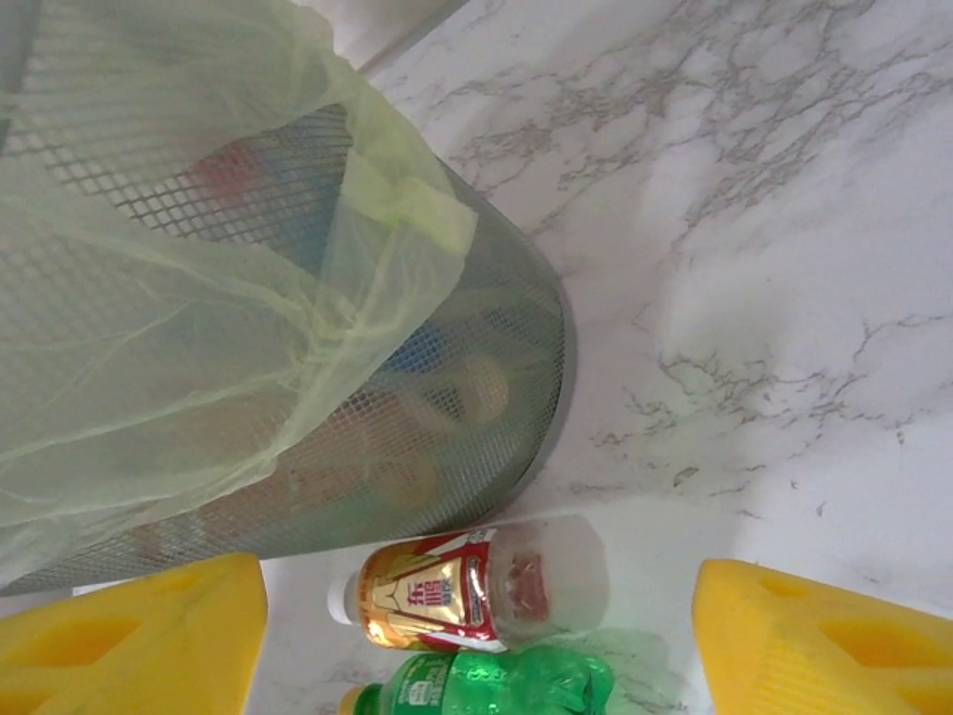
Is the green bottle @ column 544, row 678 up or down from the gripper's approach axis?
Down

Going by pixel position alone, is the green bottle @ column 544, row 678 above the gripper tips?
No

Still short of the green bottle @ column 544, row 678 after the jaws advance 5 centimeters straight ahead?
Yes

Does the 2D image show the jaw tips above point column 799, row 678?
Yes

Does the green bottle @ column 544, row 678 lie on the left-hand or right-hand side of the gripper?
right

